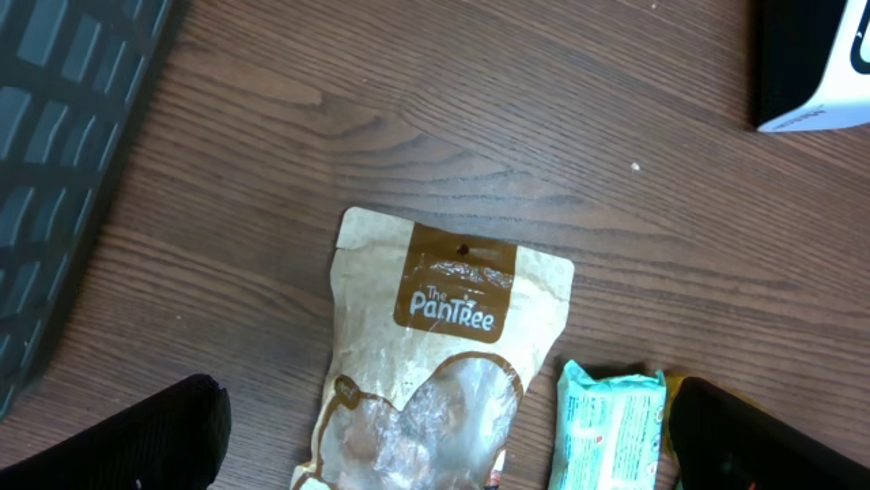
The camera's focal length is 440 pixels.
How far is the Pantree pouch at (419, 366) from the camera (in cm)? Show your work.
Real span: about 12.7 cm
Endpoints: (334, 350), (526, 386)
Span in the image = sqrt((526 - 334)^2 + (386 - 350)^2) = 195 px
Depth = focal length * real span / span in the image = 440 * 12.7 / 195 = 28.7 cm
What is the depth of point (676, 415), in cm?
9.2
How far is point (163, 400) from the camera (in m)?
0.078
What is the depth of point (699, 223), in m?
0.319
